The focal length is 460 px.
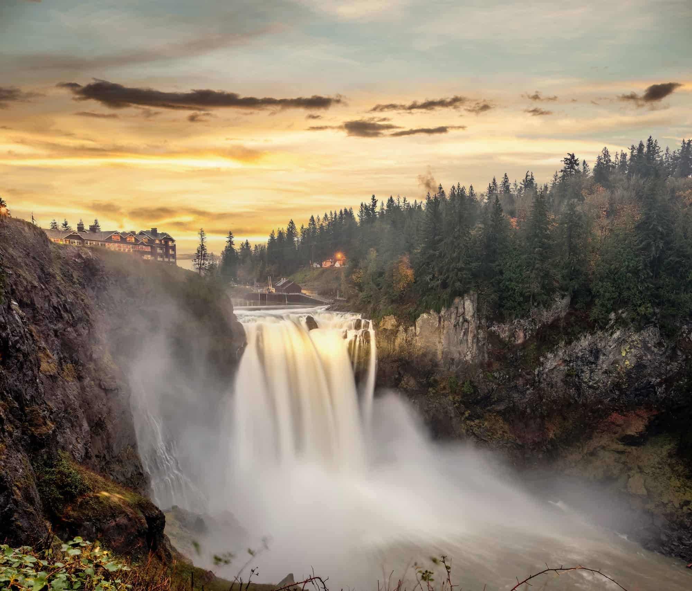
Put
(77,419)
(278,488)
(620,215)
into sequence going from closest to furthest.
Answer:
(77,419), (278,488), (620,215)

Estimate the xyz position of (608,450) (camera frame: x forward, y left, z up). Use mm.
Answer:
(41031, -23275, -13744)

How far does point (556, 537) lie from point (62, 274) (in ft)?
123

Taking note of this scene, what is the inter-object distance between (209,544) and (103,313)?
14.5 m

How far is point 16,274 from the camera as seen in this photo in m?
18.4

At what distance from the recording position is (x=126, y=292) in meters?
30.7

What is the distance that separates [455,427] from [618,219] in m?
31.4

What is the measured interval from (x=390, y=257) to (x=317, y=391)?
21.9 meters

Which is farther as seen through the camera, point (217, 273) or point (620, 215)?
point (620, 215)

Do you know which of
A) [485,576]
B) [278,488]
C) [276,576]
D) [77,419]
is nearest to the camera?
[77,419]

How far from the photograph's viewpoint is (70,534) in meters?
13.7

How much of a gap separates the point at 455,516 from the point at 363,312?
23102 mm

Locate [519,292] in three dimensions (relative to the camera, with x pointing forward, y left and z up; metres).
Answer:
(45.06, -16.84, 0.29)

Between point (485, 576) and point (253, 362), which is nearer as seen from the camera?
point (485, 576)

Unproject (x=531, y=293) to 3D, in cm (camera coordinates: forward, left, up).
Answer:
(4447, -1785, 22)

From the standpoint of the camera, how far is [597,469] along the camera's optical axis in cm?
4031

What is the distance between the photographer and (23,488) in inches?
501

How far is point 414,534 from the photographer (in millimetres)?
31234

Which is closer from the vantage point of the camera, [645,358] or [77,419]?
[77,419]

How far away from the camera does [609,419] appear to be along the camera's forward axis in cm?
4203

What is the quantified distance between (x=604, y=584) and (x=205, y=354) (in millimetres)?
31414

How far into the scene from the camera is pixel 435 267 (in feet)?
159

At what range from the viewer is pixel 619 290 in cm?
4269
